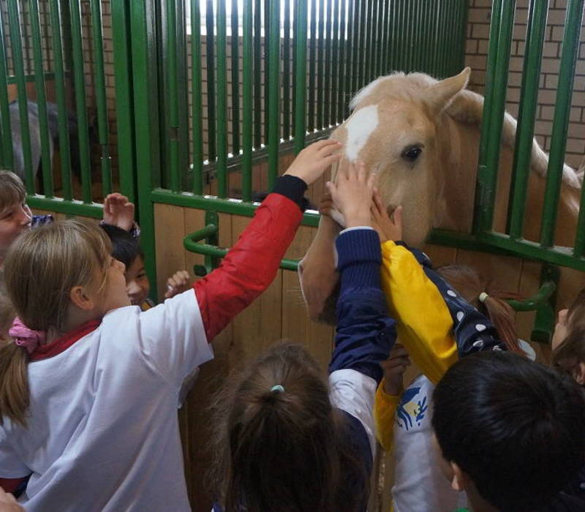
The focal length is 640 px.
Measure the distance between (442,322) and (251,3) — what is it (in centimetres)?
94

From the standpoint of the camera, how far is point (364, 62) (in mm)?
2734

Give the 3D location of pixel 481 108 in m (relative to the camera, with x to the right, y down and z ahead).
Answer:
(0.42, -0.33, 1.43)

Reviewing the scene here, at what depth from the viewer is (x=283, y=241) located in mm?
1135

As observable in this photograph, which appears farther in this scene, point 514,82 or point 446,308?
point 514,82

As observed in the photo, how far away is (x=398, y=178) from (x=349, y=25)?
1520 mm

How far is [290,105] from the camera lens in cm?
277

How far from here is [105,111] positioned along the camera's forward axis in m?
1.84

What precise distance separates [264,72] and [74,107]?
178cm

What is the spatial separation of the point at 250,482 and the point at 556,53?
13.6 ft

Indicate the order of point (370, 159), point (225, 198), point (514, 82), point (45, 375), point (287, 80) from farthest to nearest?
point (514, 82) > point (287, 80) > point (225, 198) > point (370, 159) > point (45, 375)

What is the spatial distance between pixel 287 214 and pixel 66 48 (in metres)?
3.25

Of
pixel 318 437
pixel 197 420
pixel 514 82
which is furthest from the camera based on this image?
pixel 514 82

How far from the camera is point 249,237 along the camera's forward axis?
1122 millimetres

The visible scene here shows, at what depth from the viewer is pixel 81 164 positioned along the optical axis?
1.90 metres

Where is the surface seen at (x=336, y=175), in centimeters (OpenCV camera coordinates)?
(8, -15, 120)

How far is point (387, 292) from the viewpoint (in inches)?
41.4

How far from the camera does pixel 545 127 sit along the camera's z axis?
4.21 meters

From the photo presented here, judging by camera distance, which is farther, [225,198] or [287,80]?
[287,80]

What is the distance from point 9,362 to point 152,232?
32.6 inches

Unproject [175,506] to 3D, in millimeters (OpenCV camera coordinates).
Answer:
(-207, 444, 1131)

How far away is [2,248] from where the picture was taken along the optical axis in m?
1.60
